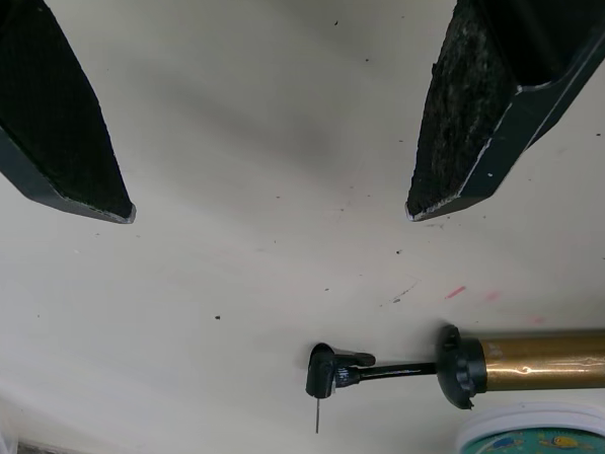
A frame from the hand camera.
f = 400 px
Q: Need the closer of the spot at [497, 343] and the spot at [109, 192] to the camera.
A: That would be the spot at [109, 192].
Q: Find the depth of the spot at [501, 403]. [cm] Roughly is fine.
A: Approximately 28cm.
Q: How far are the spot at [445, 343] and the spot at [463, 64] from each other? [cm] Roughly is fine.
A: Just about 18cm.
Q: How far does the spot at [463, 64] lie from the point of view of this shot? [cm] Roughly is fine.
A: The depth is 7cm.
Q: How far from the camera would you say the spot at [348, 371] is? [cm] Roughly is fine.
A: 24cm.
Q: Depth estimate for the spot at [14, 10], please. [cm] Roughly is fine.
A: It's 6cm away.
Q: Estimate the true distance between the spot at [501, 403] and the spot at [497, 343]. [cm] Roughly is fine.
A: Around 10cm, point to point.
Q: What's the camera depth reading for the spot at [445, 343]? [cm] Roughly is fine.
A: It's 21cm away.
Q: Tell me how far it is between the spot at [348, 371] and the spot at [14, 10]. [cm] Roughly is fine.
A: approx 22cm
